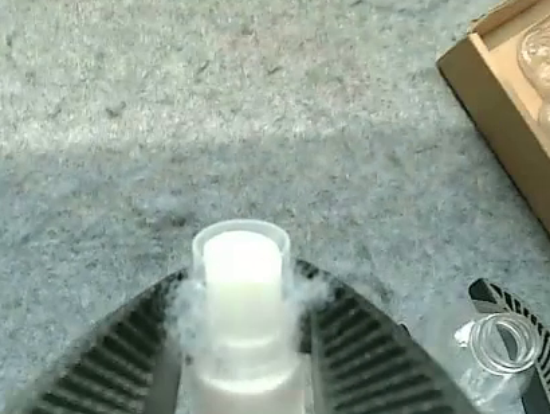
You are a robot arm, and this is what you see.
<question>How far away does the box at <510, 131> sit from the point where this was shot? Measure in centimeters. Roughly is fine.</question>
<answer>Roughly 35 centimeters</answer>
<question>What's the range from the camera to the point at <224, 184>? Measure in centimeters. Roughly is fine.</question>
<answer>Roughly 33 centimeters</answer>
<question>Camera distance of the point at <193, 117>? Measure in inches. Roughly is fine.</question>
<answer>Roughly 13 inches</answer>
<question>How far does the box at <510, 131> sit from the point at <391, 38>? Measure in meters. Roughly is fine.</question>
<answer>Roughly 0.09 meters</answer>
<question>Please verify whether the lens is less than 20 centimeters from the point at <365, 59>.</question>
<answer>Nope</answer>
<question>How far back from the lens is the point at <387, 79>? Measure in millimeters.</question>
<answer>Roughly 360 millimeters</answer>
